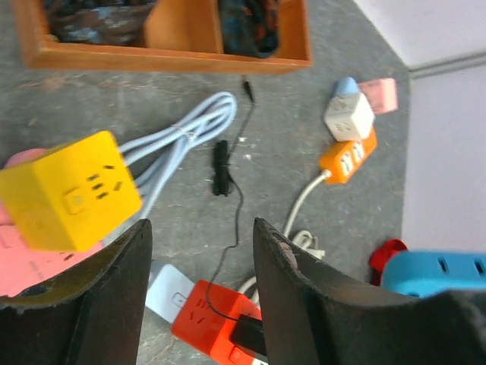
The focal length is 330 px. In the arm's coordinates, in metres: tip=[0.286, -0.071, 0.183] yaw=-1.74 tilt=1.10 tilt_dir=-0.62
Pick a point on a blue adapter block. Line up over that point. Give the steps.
Blue adapter block: at (422, 273)
Spot straight below the gripper: (118, 218)
Offset right in the image: about 0.063 m
Offset up in the image: about -0.021 m
Image right, in the arm's axes = (cos(yaw), sin(yaw)) = (cos(-1.74), sin(-1.74)) = (-0.168, -0.986)
Image up, in the arm's axes = (-sin(yaw), cos(yaw)) = (0.986, -0.168)
Move = offset right * image right + offset up * image up = 0.063 * (-0.168, -0.986) + (-0.021) * (0.986, -0.168) = (-0.031, -0.059) m
New position = tip + move = (0.286, -0.071) + (-0.031, -0.059) = (0.255, -0.130) m
Distance to move = sqrt((-0.031)^2 + (-0.059)^2) = 0.067 m
Lined up to begin with (within 0.02 m)? 0.067 >= 0.02, so no
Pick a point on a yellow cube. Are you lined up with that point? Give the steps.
Yellow cube: at (67, 194)
Spot straight below the gripper: (118, 218)
Offset right in the image: about -0.035 m
Offset up in the image: about 0.015 m
Image right, in the arm's axes = (cos(yaw), sin(yaw)) = (cos(-1.74), sin(-1.74)) = (-0.168, -0.986)
Image up, in the arm's axes = (-sin(yaw), cos(yaw)) = (0.986, -0.168)
Move = offset right * image right + offset up * image up = -0.035 * (-0.168, -0.986) + 0.015 * (0.986, -0.168) = (0.021, 0.032) m
New position = tip + move = (0.286, -0.071) + (0.021, 0.032) = (0.307, -0.039) m
Distance to move = sqrt(0.021^2 + 0.032^2) = 0.038 m
Lined up (within 0.02 m)? 0.038 >= 0.02, so no
